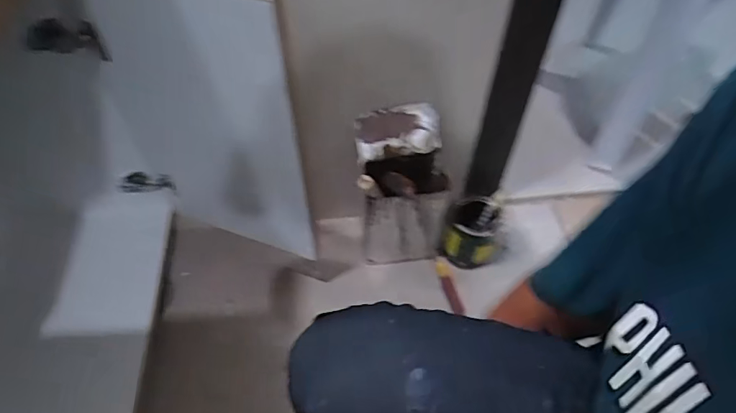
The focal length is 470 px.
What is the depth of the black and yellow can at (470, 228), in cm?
99.3
